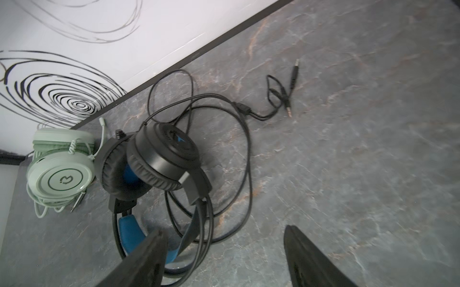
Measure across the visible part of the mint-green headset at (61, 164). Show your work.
True span: about 16.4 cm
Endpoints: (54, 210), (68, 129)
Apparent span = sqrt((68 - 54)^2 + (210 - 129)^2) = 82 px
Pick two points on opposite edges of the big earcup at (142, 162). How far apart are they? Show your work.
True span: about 7.5 cm
Endpoints: (127, 147), (169, 190)
Apparent span = sqrt((169 - 127)^2 + (190 - 147)^2) = 60 px
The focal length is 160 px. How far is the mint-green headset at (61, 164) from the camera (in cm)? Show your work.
Distance from the camera = focal length * true span / apparent span = 160 * 16.4 / 82 = 32.0 cm
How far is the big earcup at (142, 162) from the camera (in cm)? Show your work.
Distance from the camera = focal length * true span / apparent span = 160 * 7.5 / 60 = 20.0 cm
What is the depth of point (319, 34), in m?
0.242
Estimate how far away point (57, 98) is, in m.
0.430
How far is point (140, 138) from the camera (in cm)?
20.4
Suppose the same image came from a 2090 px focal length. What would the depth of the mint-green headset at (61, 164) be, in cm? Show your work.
Distance from the camera = focal length * true span / apparent span = 2090 * 16.4 / 82 = 418.0 cm
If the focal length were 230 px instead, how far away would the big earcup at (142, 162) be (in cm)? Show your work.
Distance from the camera = focal length * true span / apparent span = 230 * 7.5 / 60 = 28.8 cm
